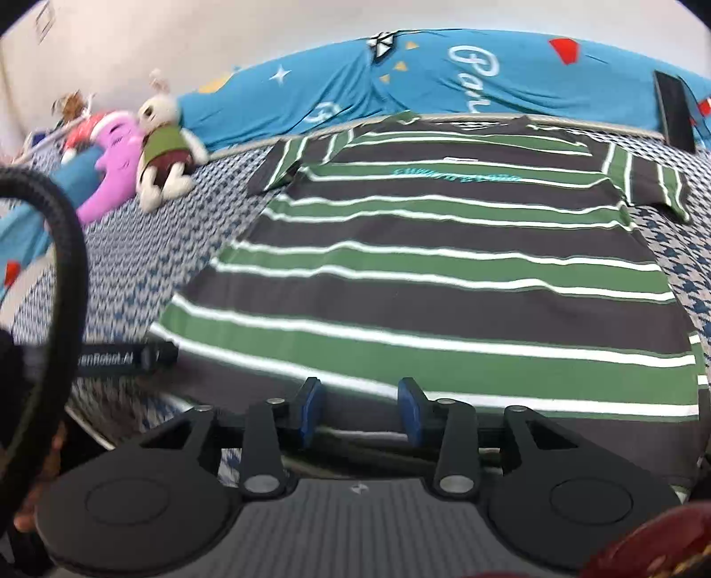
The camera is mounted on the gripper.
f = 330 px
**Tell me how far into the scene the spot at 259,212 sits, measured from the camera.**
37.5 cm

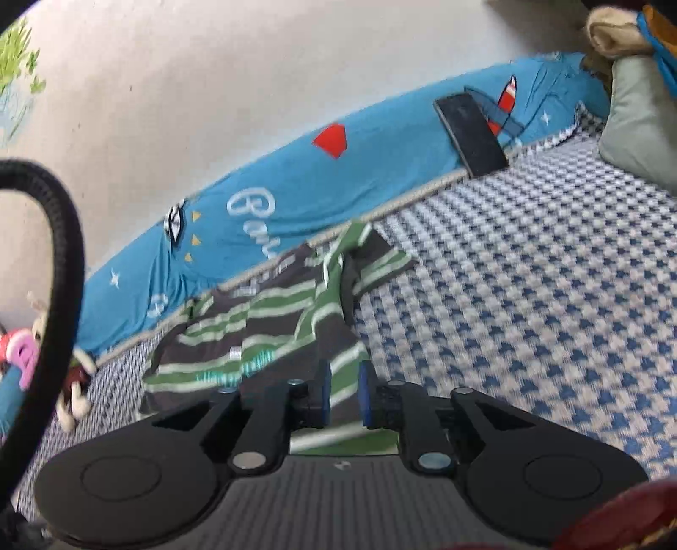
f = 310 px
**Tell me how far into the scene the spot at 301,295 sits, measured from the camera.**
41.8 cm

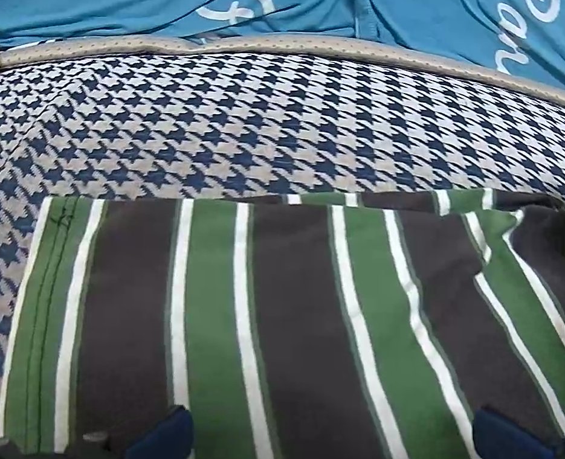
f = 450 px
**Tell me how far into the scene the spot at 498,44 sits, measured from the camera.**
40.3 cm

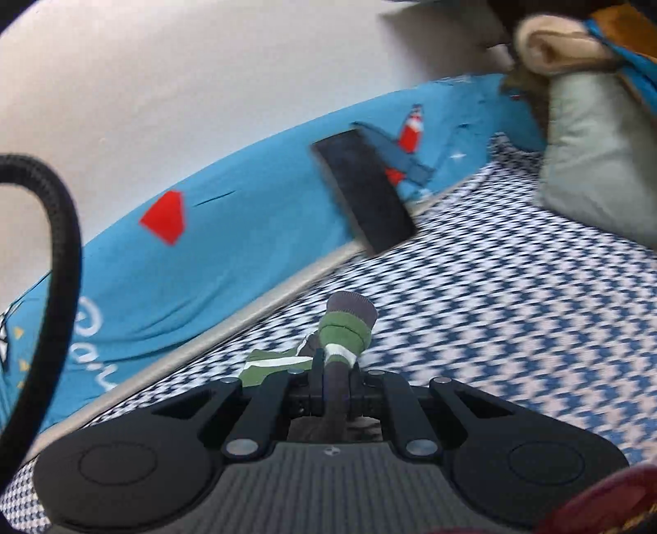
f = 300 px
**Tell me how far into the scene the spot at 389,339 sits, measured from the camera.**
25.3 cm

